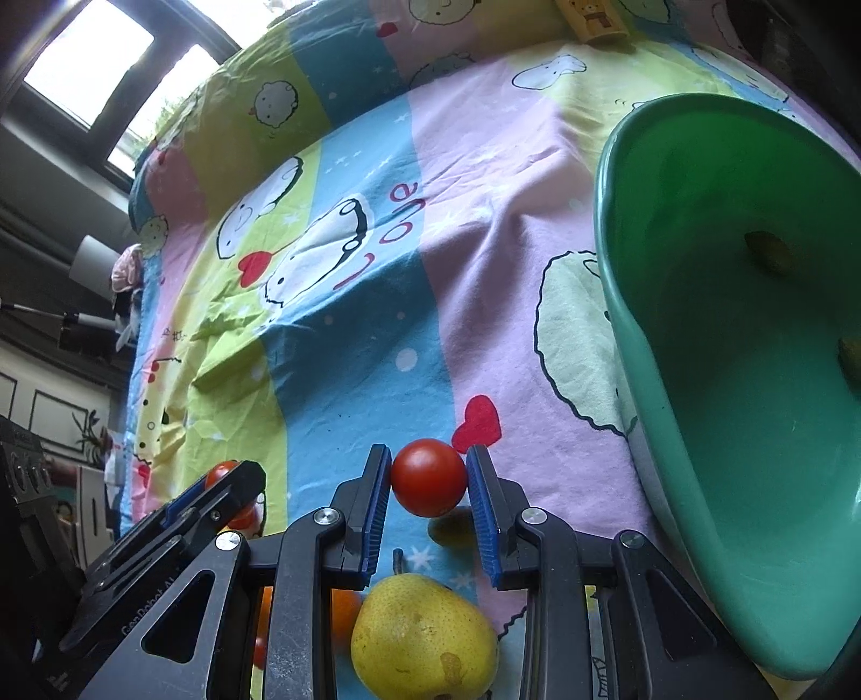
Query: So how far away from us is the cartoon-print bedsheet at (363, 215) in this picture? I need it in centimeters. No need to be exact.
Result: Maybe 22cm.
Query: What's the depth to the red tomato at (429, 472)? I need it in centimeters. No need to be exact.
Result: Approximately 11cm.
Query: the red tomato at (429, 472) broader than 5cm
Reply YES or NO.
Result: NO
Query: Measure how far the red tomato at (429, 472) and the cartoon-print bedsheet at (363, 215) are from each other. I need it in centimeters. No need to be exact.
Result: Somewhere around 19cm.
